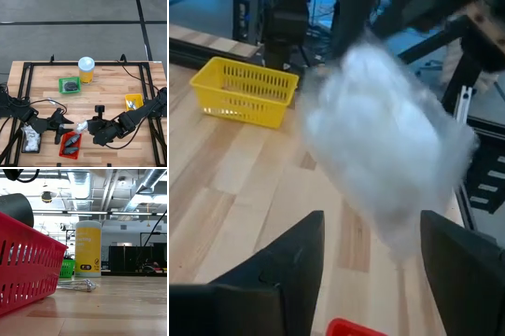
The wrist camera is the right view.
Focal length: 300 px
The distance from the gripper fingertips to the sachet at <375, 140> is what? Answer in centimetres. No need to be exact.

About 3 cm

